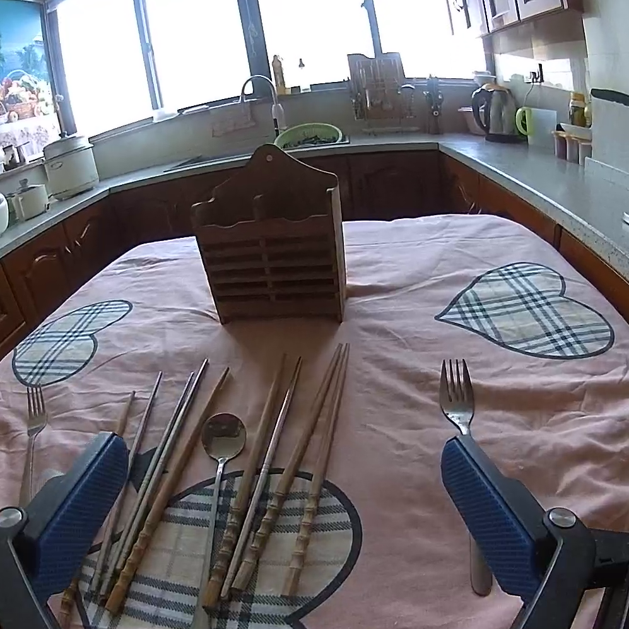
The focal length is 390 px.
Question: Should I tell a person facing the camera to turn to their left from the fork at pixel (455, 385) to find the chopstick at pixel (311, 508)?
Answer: No.

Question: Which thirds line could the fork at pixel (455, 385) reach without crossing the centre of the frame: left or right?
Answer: Right.

